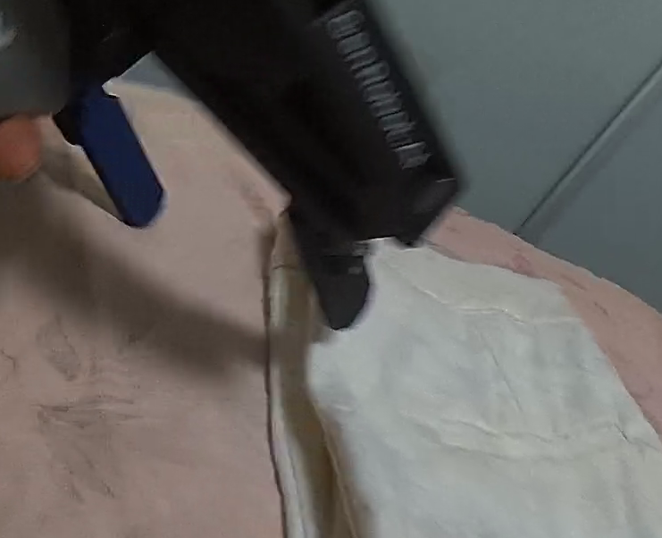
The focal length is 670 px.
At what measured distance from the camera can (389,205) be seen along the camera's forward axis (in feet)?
0.531

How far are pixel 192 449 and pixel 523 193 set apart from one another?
0.898 metres

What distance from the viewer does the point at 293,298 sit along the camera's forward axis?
260mm

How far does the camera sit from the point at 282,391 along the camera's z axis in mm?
222

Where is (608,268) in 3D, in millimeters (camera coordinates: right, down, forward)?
(514, -12, 1175)

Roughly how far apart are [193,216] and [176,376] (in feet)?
0.302

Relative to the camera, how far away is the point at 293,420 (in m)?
0.214

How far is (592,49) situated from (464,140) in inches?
9.02

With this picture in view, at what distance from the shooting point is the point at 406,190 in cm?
16.0

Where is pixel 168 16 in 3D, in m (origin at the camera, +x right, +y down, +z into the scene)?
(-0.039, -0.059, 0.144)

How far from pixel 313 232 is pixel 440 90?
719mm

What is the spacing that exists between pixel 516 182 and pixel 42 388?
0.902 m

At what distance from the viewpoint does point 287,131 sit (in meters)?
0.167

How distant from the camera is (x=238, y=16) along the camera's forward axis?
134mm

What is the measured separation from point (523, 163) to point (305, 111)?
0.871 meters

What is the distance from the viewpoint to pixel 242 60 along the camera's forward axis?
145 mm

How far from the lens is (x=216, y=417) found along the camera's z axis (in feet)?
0.679

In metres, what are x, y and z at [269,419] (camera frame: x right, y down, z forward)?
(-0.021, 0.048, 0.214)
